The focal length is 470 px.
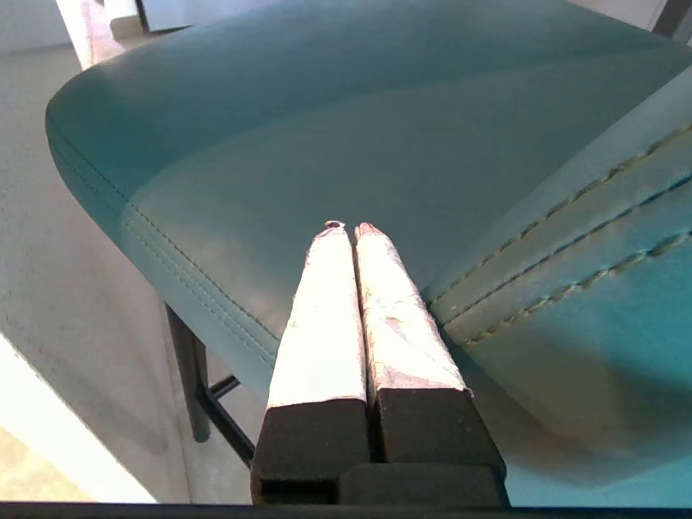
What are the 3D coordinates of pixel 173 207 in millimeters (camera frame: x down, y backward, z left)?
(-23, -203, 76)

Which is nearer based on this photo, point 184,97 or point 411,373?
point 411,373

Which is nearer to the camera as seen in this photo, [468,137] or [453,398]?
[453,398]

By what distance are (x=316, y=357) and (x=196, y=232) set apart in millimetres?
122

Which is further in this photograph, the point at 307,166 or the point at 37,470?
the point at 37,470

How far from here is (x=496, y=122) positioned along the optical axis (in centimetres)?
26.0

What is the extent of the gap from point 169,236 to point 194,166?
46 millimetres

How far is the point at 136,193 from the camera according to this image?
21.0cm

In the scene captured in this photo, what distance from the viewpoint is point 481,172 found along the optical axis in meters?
0.23

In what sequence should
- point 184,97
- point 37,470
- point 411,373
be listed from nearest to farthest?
point 411,373
point 184,97
point 37,470

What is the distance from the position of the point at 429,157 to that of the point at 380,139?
0.03 meters

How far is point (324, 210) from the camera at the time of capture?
206 mm

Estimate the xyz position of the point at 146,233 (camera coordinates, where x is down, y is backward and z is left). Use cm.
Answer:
(-1.1, -19.7, 8.6)

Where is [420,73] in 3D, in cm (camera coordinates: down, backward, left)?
(-11.3, -29.2, -4.5)

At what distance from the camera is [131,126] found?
24.6cm

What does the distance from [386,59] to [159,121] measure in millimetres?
147

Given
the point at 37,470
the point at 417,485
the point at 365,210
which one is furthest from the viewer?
the point at 37,470

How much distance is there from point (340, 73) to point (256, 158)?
97mm

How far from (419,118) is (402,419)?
21.1 centimetres

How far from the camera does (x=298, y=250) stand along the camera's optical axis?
0.625 ft

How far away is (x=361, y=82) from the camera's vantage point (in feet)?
0.92

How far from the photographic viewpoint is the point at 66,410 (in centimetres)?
31.0

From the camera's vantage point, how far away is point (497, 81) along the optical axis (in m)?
0.29
